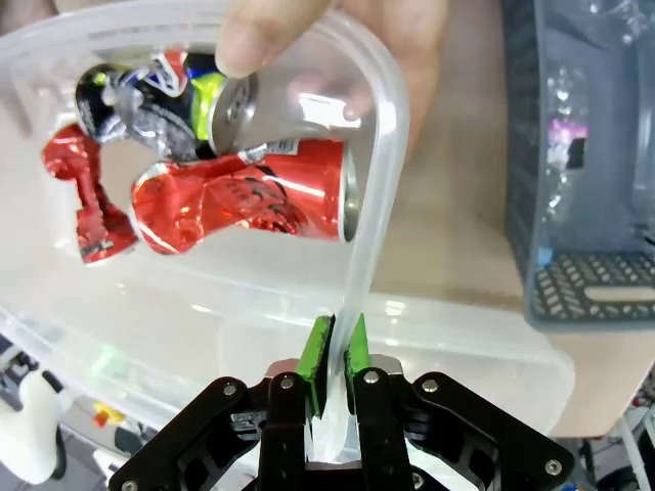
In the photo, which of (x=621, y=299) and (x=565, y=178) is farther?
(x=565, y=178)

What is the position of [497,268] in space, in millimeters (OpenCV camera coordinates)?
(167, 15, 339)

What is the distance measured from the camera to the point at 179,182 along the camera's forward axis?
0.577 feet

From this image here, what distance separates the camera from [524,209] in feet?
0.77

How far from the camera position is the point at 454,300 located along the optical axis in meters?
0.36

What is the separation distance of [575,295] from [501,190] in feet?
0.38

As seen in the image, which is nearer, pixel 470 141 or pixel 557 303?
pixel 557 303

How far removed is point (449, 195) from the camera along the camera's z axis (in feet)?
1.06

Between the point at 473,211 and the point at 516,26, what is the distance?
0.558ft

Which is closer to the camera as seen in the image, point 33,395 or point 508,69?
point 508,69

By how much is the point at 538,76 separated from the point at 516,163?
0.09 m

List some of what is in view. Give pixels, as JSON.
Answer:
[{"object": "dark printed can", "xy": [165, 97]}, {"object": "red cans", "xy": [247, 199]}]

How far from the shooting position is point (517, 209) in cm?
26.9

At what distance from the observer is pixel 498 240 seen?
1.075 feet

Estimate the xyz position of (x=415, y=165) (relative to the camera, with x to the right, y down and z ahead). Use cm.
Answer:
(7.7, -7.8, 31.9)

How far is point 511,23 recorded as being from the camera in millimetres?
230

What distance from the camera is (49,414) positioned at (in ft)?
1.73

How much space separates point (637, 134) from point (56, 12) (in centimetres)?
69.0
